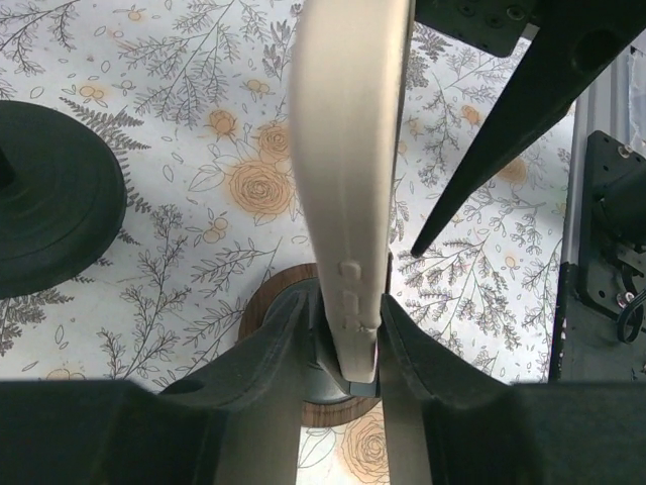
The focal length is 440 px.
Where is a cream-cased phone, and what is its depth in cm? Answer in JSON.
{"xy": [352, 44], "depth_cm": 5.2}
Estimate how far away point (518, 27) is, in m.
0.139
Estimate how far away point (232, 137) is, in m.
0.295
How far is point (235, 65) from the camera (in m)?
0.323
